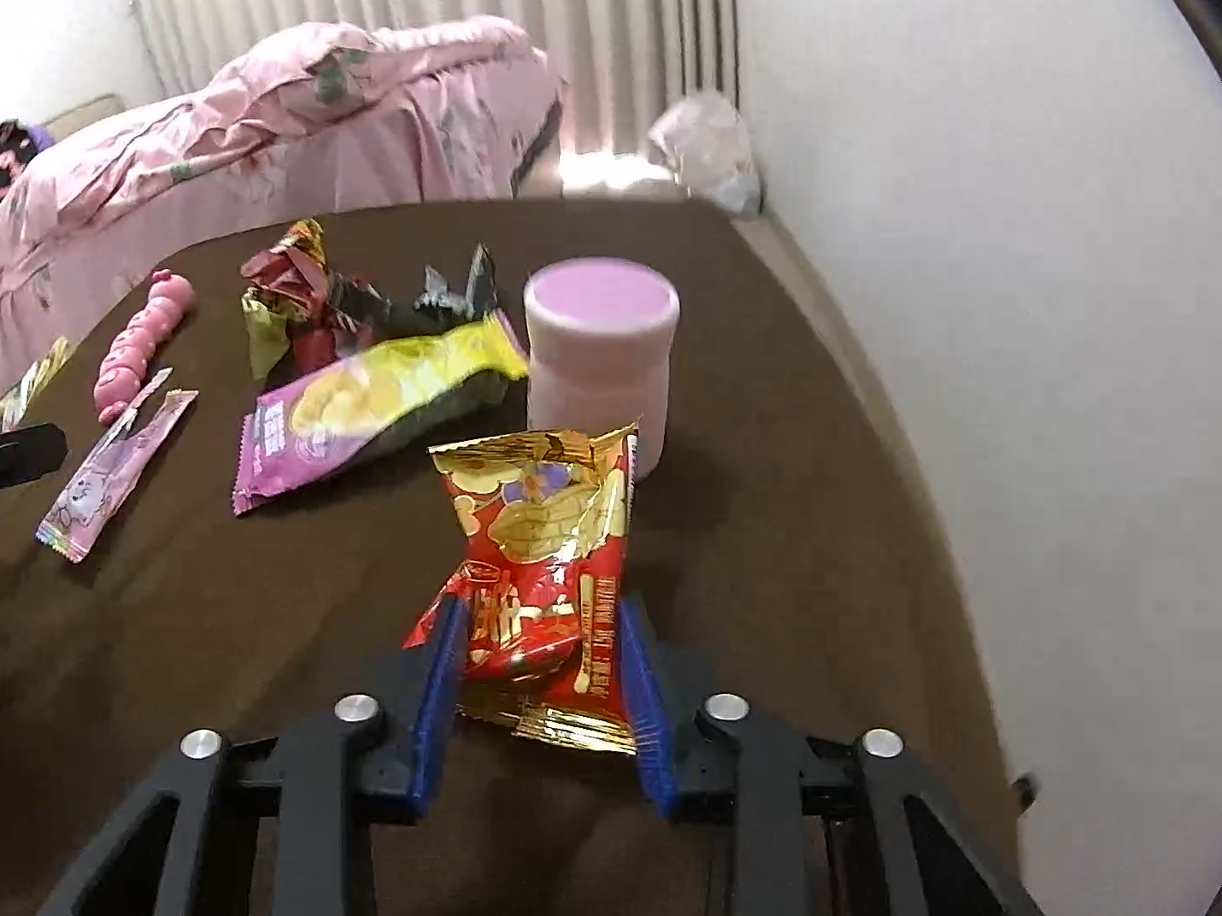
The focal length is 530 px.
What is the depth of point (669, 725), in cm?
7.5
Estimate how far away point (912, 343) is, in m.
0.742
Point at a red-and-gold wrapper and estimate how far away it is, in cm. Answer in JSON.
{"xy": [540, 502], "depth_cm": 13.4}
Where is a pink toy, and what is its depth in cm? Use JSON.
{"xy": [122, 371], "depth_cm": 22.9}
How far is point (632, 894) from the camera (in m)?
0.097
